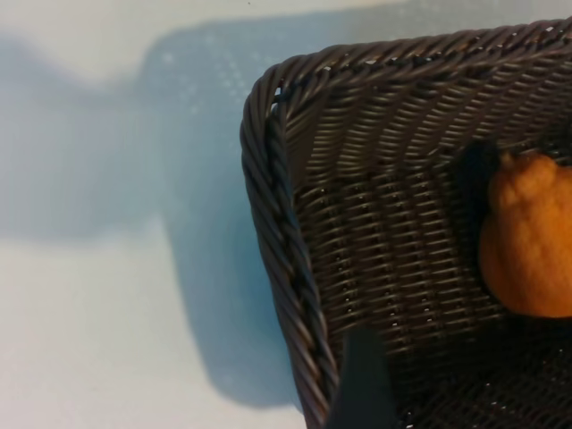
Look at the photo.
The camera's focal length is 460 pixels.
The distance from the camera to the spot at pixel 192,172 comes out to 30.1 cm.
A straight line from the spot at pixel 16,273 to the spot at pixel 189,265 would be 9.9 cm long.
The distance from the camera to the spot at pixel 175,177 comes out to 29.8 cm.
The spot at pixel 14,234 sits 27.4 cm from the camera.
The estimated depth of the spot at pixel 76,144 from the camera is 28.5 cm.
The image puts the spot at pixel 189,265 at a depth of 29.6 cm.
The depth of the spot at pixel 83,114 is 28.8 cm.
